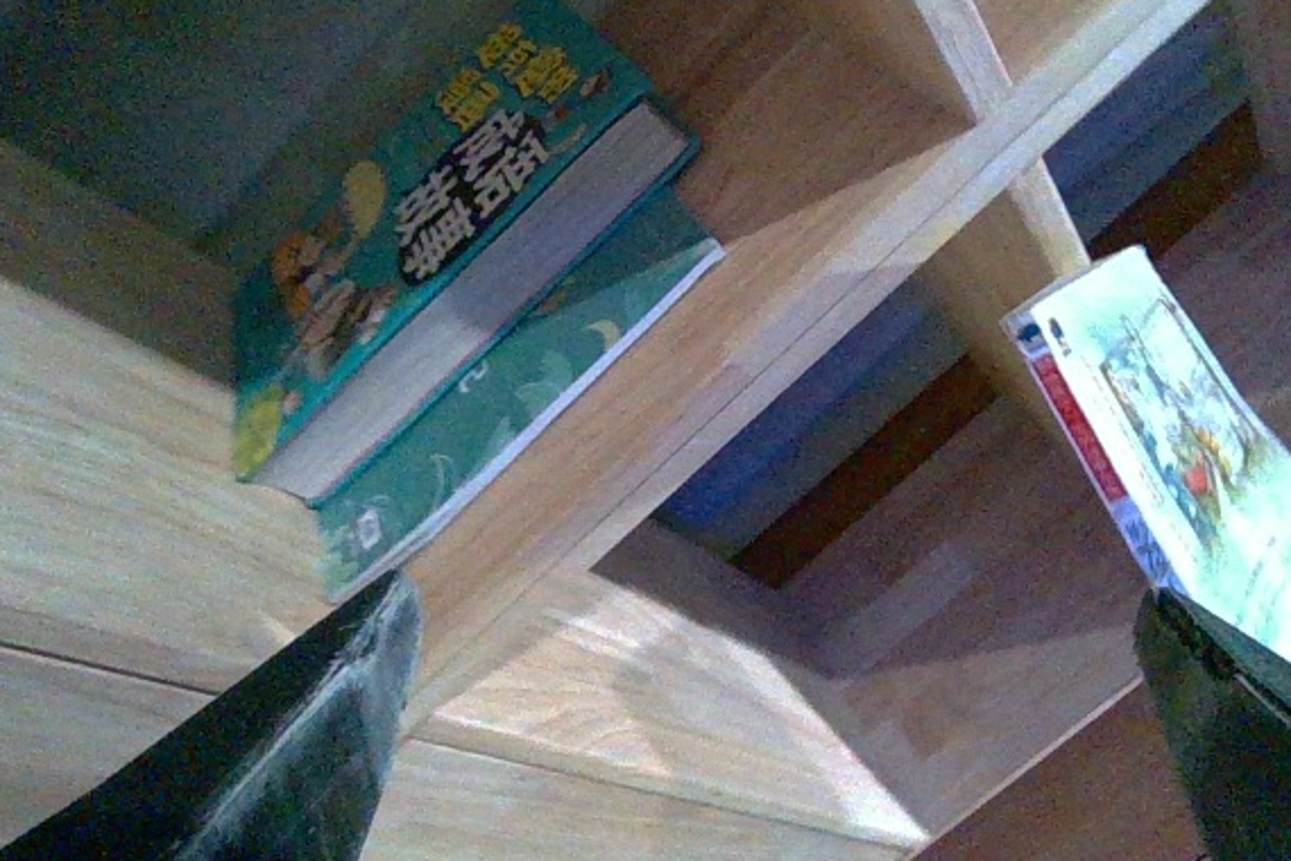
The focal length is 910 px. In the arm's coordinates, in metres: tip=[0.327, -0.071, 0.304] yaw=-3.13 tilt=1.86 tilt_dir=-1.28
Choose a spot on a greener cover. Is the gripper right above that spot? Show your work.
Greener cover: at (535, 374)
Spot straight below the gripper: below the image
Gap right in the image: about -0.057 m
Gap up in the image: about 0.288 m
Image right, in the arm's axes = (cos(yaw), sin(yaw)) = (cos(-3.13), sin(-3.13)) = (-1.000, -0.012)
Image up, in the arm's axes = (-sin(yaw), cos(yaw)) = (0.012, -1.000)
Move = gap right * image right + gap up * image up = -0.057 * (-1.000, -0.012) + 0.288 * (0.012, -1.000) = (0.060, -0.287) m
New position = tip + move = (0.327, -0.071) + (0.060, -0.287) = (0.387, -0.358) m
Distance to move = sqrt(0.060^2 + (-0.287)^2) = 0.293 m
Lined up (within 0.02 m)? 0.293 >= 0.02, so no
